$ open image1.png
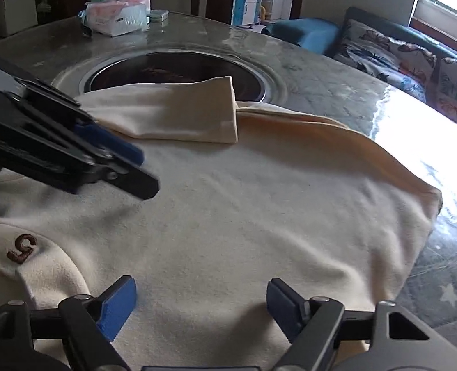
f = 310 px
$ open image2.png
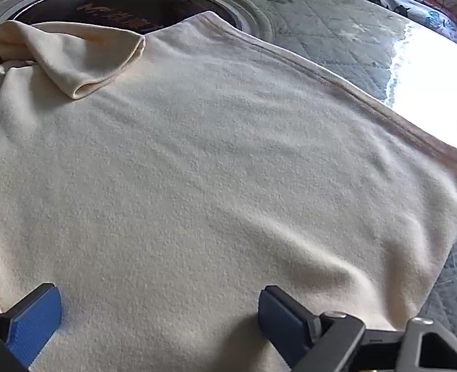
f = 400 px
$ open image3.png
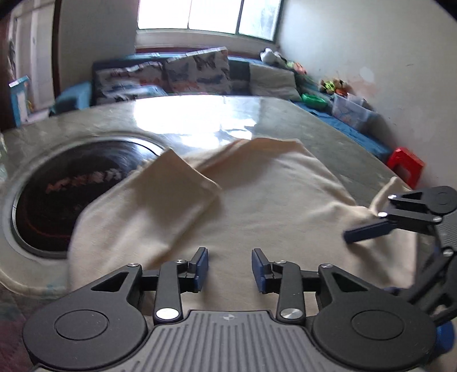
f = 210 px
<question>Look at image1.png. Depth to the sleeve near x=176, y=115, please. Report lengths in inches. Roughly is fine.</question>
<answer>11 in</answer>
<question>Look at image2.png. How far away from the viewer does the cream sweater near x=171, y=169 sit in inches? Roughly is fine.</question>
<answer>8 in</answer>
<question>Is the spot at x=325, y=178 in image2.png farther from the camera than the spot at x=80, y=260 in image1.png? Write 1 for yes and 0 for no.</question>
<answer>1</answer>
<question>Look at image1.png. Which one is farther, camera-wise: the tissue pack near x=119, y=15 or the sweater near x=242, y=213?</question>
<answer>the tissue pack</answer>
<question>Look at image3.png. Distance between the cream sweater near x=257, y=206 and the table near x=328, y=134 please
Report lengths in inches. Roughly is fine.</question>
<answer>15 in</answer>
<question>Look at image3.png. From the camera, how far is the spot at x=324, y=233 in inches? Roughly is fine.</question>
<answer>8 in</answer>
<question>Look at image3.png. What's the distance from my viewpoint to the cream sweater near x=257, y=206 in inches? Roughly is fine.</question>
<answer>9 in</answer>
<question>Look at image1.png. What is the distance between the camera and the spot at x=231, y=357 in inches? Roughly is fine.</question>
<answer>5 in</answer>
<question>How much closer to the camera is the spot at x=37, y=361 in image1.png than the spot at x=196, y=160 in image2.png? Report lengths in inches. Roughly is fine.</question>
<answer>7 in</answer>
